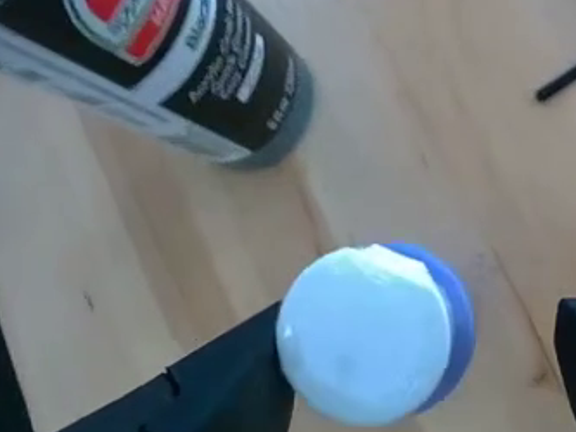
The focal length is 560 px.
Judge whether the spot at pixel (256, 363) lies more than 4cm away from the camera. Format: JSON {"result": true}
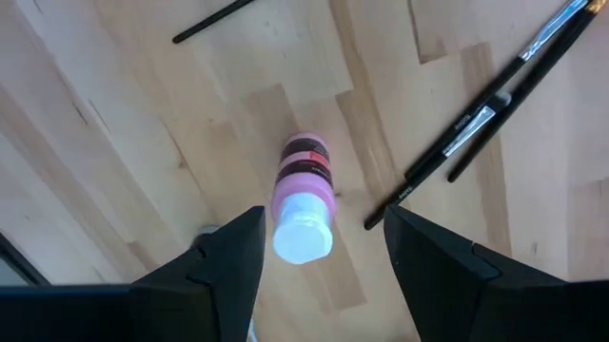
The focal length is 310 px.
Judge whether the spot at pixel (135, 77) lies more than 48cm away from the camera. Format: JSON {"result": false}
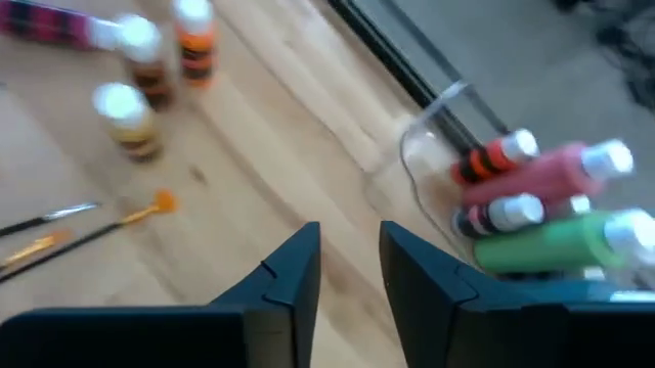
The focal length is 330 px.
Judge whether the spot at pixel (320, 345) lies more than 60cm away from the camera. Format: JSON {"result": false}
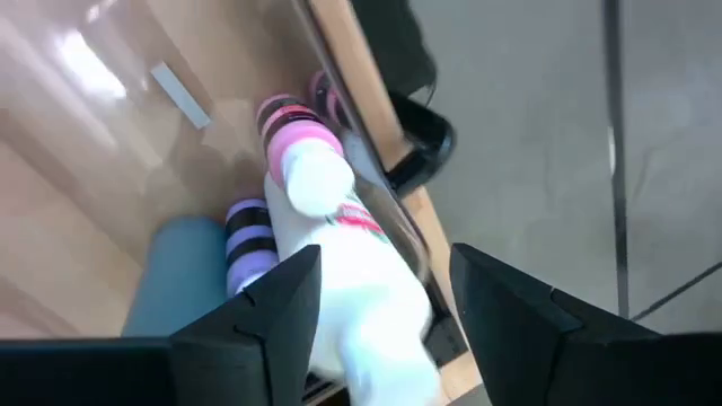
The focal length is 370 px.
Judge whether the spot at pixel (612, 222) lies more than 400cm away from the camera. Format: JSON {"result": false}
